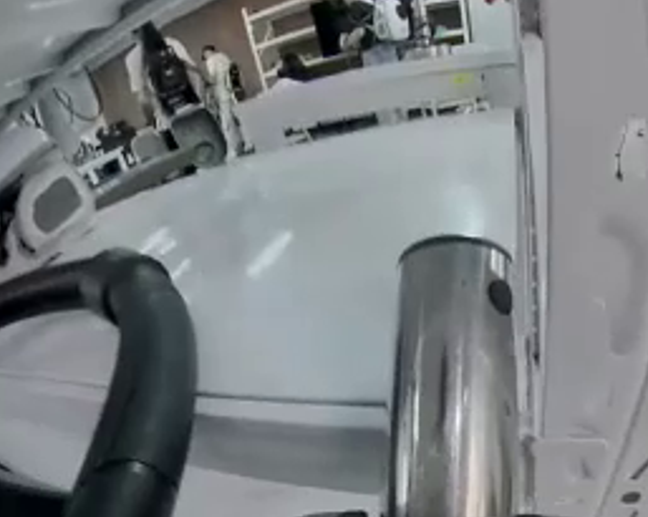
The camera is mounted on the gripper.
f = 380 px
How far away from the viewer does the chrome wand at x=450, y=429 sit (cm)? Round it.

8

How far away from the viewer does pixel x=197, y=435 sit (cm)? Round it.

17

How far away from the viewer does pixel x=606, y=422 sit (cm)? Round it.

7

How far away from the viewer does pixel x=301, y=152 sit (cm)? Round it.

66

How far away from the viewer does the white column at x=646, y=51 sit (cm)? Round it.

4

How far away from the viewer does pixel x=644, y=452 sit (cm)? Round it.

7

